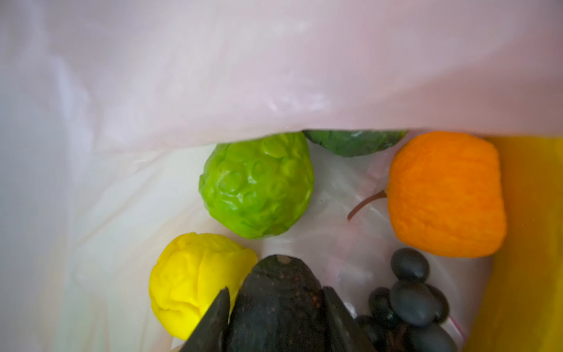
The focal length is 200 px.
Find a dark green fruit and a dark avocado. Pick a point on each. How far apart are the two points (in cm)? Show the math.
Dark green fruit: at (353, 141), depth ≈ 10.4 cm
Dark avocado: at (277, 274), depth ≈ 8.5 cm
Difference in the image plane ≈ 7.0 cm
Depth difference = 10.4 - 8.5 = 1.9 cm
Distance = sqrt(difference in the image plane^2 + depth difference^2) = sqrt(7.0^2 + 1.9^2) = 7.3 cm
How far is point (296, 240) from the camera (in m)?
0.15
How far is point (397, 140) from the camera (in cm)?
10.0
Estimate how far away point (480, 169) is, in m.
0.07
